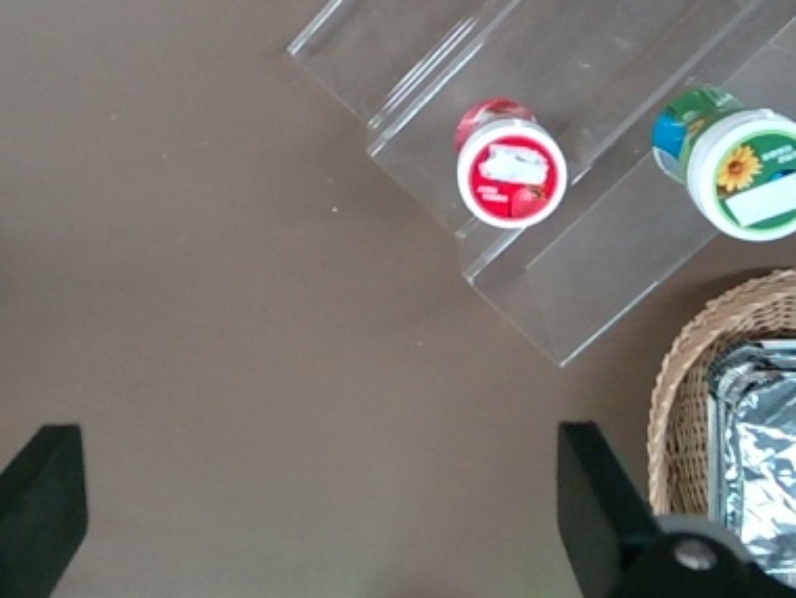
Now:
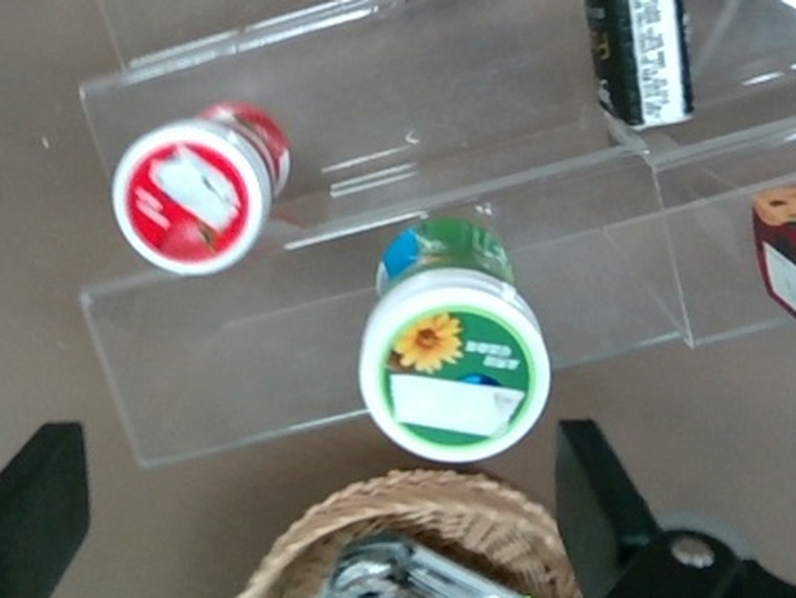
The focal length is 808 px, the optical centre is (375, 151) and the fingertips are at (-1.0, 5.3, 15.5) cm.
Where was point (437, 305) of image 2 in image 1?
[731, 144]
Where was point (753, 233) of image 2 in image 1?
out of view
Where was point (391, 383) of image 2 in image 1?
[728, 206]
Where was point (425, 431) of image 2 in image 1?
[764, 224]
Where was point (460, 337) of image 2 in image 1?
[755, 155]
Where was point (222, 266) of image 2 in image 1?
[556, 204]
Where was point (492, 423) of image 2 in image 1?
out of view
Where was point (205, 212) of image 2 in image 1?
[528, 177]
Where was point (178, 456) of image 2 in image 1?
[580, 348]
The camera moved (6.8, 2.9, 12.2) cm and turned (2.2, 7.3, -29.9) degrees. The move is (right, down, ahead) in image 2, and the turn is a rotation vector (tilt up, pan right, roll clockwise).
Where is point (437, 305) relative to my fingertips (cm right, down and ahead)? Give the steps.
Same point in image 1: (731, 144)
Lens distortion: small
With the camera's turn undone = (731, 144) rotated by (-2.2, -7.3, 29.9) degrees = (570, 319)
Disparity in x = 570 - 437 = 133 px
Pixels from centre = 570 - 375 = 195 px
Depth = (focal length × move right - pixels from centre × move ahead) / disparity = (808 × 6.8 - 195 × 12.2) / 133 = (5494.4 - 2379) / 133 = 3115.4 / 133 = 23.4 cm
Right of the camera = (x - centre x) × depth / focal length = (437 - 375) × 23.4 / 808 = 1.8 cm
Down from the camera = (y - centre y) × depth / focal length = (305 - 151) × 23.4 / 808 = 4.5 cm
From the fingertips = (right, down, depth) - fingertips = (1.8, 4.5, 23.4) - (-1.0, 5.3, 15.5) = (2.8, -0.8, 7.9) cm
Between the fingers? no
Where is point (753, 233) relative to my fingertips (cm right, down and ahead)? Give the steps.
Same point in image 1: out of view, so can't triangulate
Depth ≈ 30.5 cm
Right of the camera = (x - centre x) × depth / focal length = (753 - 375) × 30.5 / 808 = 14.3 cm
Down from the camera = (y - centre y) × depth / focal length = (233 - 151) × 30.5 / 808 = 3.1 cm
From the fingertips = (right, down, depth) - fingertips = (14.3, 3.1, 30.5) - (-1.0, 5.3, 15.5) = (15.3, -2.2, 15.0) cm
Between the fingers? no
